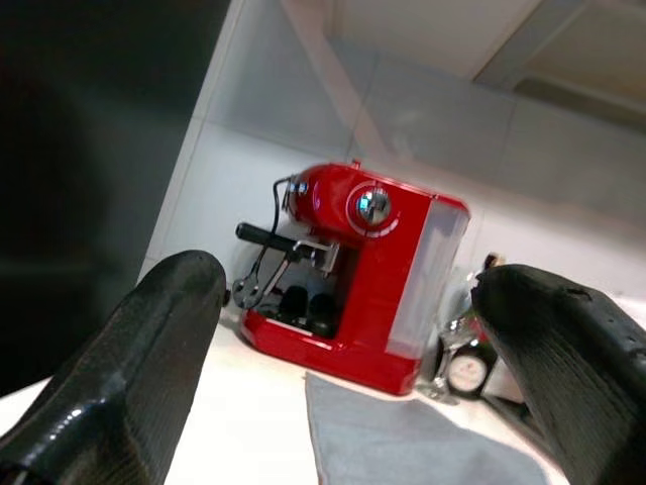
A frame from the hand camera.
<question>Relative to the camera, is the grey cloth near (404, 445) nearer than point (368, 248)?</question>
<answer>yep</answer>
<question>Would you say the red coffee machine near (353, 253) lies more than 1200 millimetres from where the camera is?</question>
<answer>nope</answer>
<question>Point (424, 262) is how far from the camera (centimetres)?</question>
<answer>around 55.0 centimetres</answer>
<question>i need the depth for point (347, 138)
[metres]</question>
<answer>around 0.797 metres</answer>
